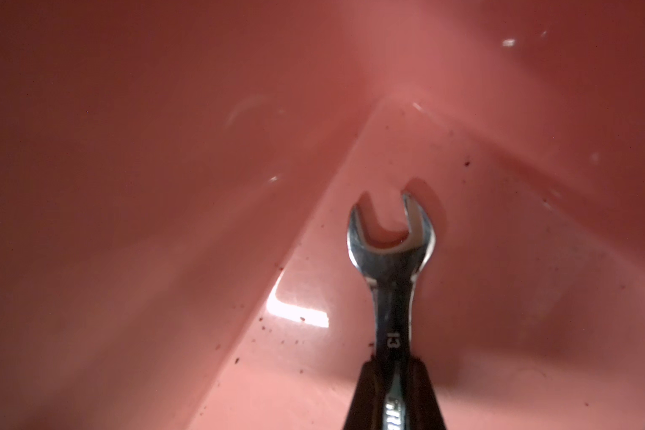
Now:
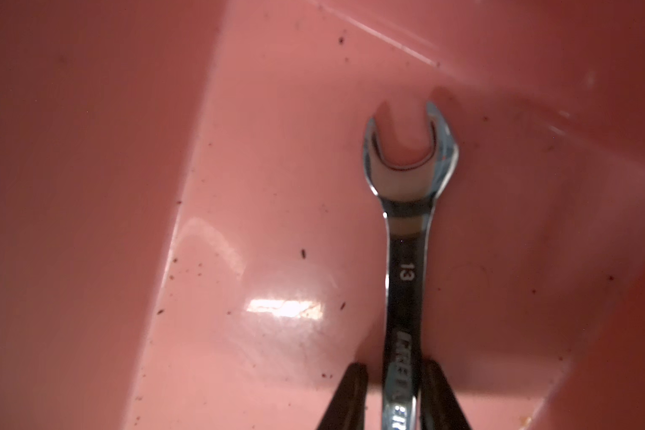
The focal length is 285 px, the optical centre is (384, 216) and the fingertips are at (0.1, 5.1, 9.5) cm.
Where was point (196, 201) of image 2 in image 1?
[294, 271]
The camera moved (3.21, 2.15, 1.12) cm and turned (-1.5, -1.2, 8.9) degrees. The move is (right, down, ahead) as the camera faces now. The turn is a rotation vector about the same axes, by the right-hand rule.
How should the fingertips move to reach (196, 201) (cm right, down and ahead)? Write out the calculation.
In image 1: (294, 271)
Lens distortion: small
Corrected for the turn = (294, 271) rotated by (1.5, 1.2, -8.9) degrees = (310, 276)
Shift in x = 310 − 196 = 114 px
Pixels from centre = 310 − 384 = -74 px
Depth = (focal length × move right − pixels from centre × move ahead) / shift = (285 × 3.21 − (-74) × 1.12) / 114 = (914.85 − (-82.88)) / 114 = 997.73 / 114 = 8.8 cm
Right of the camera = (x − centre x) × depth / focal length = (196 − 384) × 8.8 / 285 = -5.8 cm
Down from the camera = (y − centre y) × depth / focal length = (201 − 216) × 8.8 / 285 = -0.5 cm
From the fingertips = (right, down, depth) − fingertips = (-5.8, -0.5, 8.8) − (0.1, 5.1, 9.5) = (-5.9, -5.6, -0.7) cm
Between the fingers? no
